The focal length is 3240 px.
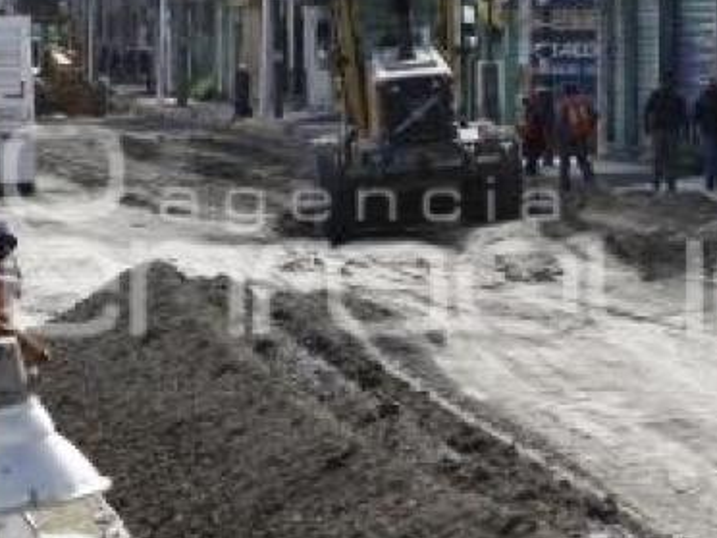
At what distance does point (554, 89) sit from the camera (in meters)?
59.6

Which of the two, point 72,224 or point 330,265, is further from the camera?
point 72,224

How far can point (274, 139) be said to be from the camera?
2781 inches

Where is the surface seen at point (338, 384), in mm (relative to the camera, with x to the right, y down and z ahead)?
(-137, 781, 21920)

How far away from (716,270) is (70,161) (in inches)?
1215

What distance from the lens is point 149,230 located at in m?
42.4

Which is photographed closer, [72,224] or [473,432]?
[473,432]

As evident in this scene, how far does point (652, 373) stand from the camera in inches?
926

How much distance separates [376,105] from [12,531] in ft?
96.0

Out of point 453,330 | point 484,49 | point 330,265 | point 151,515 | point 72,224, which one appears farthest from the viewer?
point 484,49

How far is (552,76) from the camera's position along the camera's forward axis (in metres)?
60.8

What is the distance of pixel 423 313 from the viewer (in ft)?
93.1

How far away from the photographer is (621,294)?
100ft

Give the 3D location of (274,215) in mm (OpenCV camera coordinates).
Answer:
(-1151, -741, 44520)

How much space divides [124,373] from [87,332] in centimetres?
364

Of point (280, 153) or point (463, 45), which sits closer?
point (463, 45)

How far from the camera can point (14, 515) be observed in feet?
32.2

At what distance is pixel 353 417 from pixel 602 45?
39.4 meters

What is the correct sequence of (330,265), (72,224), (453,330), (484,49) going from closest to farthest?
(453,330) < (330,265) < (72,224) < (484,49)

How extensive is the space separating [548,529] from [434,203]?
26200 mm

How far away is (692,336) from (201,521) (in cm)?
956

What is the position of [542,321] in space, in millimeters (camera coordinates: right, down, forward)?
(1566, 443, 27720)

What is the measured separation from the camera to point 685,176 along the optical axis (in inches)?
1958
